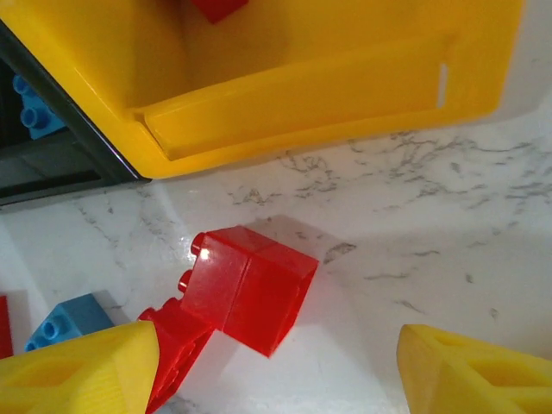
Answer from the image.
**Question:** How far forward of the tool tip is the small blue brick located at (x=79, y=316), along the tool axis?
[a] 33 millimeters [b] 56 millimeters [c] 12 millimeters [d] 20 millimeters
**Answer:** [b] 56 millimeters

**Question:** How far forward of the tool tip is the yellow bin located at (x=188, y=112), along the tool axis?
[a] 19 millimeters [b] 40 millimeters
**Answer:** [b] 40 millimeters

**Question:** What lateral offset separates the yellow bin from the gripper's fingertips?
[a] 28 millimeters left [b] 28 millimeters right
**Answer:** [a] 28 millimeters left

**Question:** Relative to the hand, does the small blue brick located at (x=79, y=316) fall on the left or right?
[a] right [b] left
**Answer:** [b] left

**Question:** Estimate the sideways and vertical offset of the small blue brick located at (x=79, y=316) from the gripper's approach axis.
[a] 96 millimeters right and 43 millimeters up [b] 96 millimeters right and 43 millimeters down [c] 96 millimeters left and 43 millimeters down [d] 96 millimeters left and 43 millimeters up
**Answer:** [c] 96 millimeters left and 43 millimeters down

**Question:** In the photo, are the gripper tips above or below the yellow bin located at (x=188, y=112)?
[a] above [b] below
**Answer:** [b] below

